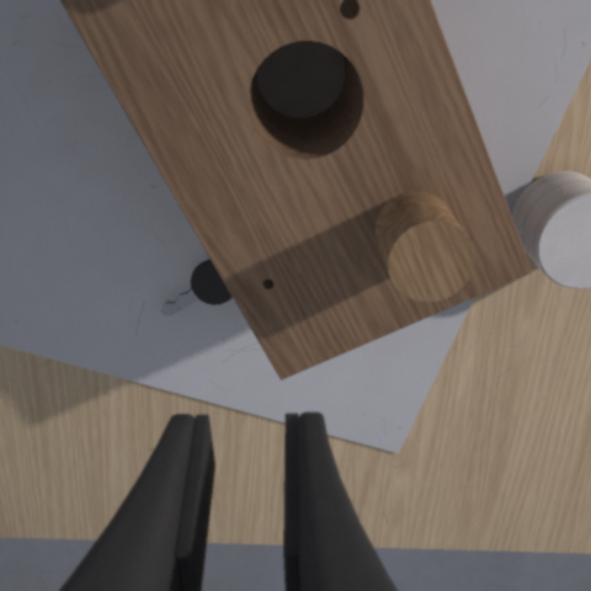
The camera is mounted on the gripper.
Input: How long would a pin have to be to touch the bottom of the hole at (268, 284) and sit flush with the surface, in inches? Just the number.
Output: 0.3
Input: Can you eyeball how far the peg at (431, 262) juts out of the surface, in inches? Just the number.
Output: 1.3
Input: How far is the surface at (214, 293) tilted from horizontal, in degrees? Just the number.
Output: 0
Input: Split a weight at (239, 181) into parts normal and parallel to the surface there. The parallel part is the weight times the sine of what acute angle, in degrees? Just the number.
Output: 0
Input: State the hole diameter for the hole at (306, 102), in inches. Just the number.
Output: 1.6
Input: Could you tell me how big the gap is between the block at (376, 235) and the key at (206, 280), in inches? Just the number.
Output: 0.5
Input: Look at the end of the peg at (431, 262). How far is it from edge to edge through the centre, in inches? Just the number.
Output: 1.1
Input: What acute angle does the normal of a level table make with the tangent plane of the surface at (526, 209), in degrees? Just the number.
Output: 0
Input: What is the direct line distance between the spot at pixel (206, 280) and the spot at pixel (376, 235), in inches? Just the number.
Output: 4.6
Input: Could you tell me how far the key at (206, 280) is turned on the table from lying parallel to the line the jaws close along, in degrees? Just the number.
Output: 48
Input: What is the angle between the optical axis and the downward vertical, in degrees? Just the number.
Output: 25
